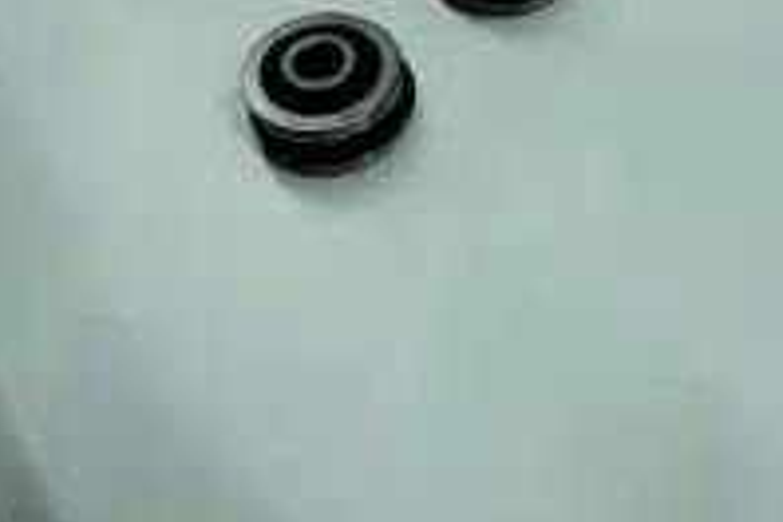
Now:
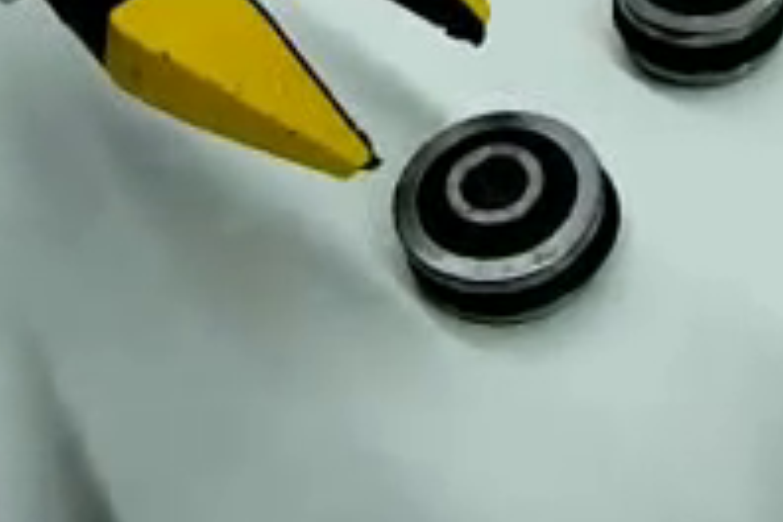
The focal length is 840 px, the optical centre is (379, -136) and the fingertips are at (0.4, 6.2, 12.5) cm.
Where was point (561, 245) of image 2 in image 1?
[364, 110]
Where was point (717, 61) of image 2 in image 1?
out of view
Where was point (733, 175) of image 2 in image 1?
[511, 82]
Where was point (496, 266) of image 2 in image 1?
[312, 121]
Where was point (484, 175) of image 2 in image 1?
[311, 55]
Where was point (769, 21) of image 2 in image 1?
out of view
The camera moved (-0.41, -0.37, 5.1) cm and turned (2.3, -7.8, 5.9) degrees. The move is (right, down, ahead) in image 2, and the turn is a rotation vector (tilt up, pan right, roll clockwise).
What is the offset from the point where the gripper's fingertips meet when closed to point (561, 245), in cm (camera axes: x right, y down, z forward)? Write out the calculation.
Match in image 1: (364, 110)
Lens distortion: too large to triangulate
Depth ~ 13.5 cm
Right of the camera ~ 3.2 cm
Down from the camera ~ 6.7 cm
From the fingertips = (right, down, depth) - fingertips = (3.2, 6.7, 13.5) - (0.4, 6.2, 12.5) = (2.8, 0.5, 1.0) cm
Would the fingertips close on that exact spot? maybe
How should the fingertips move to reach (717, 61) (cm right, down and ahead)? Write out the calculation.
Match in image 1: out of view, so can't triangulate
Depth ~ 17.2 cm
Right of the camera ~ 7.5 cm
Down from the camera ~ 4.4 cm
From the fingertips = (right, down, depth) - fingertips = (7.5, 4.4, 17.2) - (0.4, 6.2, 12.5) = (7.1, -1.8, 4.7) cm
Would the fingertips close on that exact spot? no
